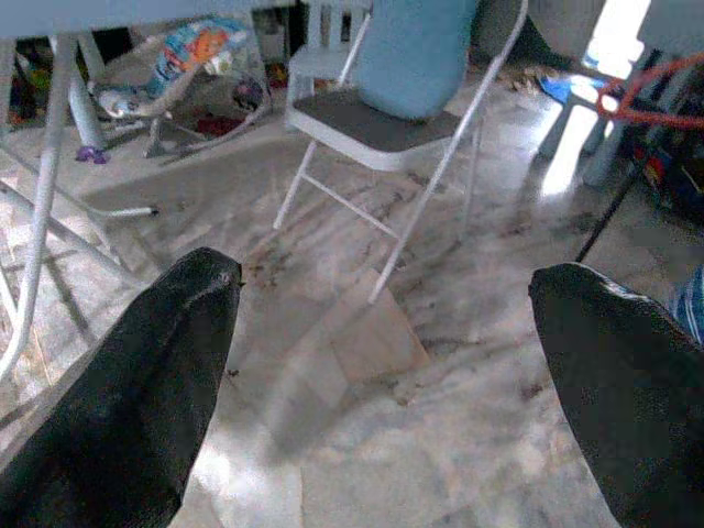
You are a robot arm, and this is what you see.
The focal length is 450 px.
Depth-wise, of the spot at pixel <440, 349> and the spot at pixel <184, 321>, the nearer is the spot at pixel <184, 321>.
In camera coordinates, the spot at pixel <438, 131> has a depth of 100.4 cm.
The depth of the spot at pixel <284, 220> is 133.8 cm.
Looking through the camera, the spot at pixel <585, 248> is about 109.0 cm away.
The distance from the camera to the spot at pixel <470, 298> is 116.1 cm.
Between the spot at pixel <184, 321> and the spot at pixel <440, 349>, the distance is 100.9 cm.
